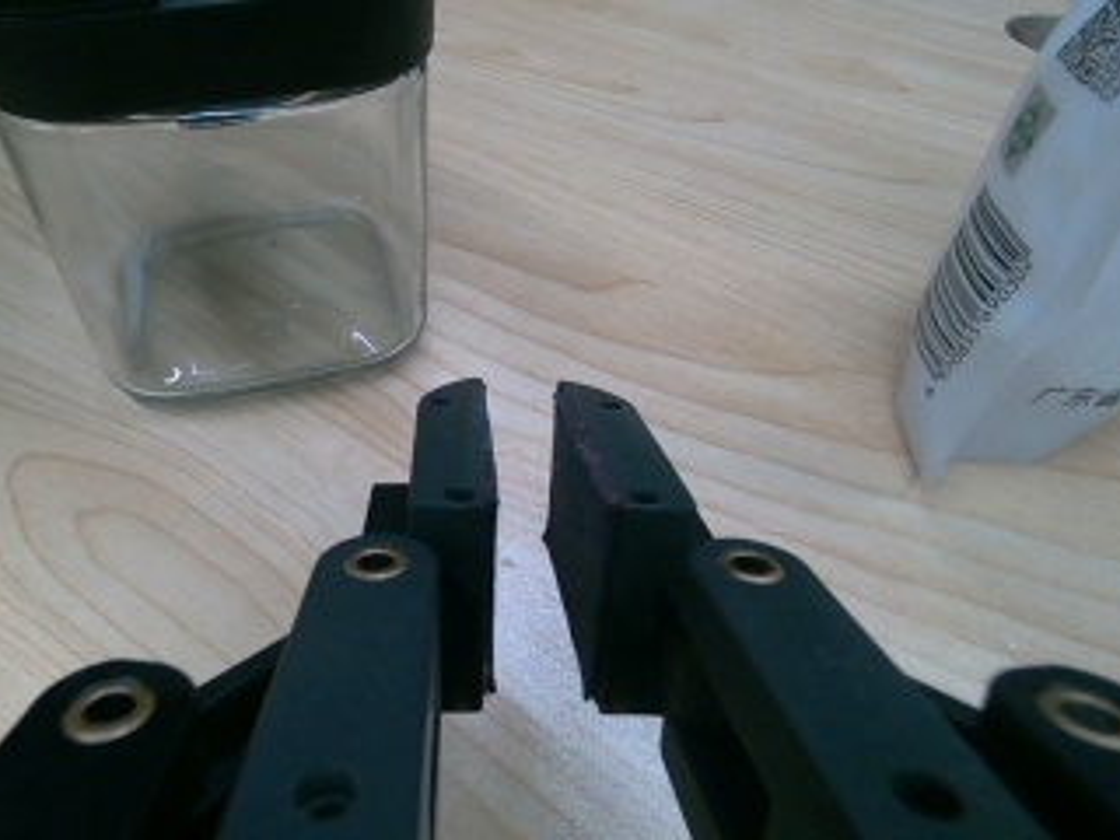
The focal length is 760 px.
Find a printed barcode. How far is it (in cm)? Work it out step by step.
Location: (981, 271)
Edge pixels: (928, 367), (1008, 223)
Apparent span = sqrt((1008 - 928)**2 + (367 - 223)**2) = 165 px
Actual span ~ 3.0 cm
Distance = focal length * actual span / apparent span = 760 * 3.0 / 165 = 13.8 cm
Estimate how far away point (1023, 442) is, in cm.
15.3
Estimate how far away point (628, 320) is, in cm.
18.5
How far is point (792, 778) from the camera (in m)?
0.05
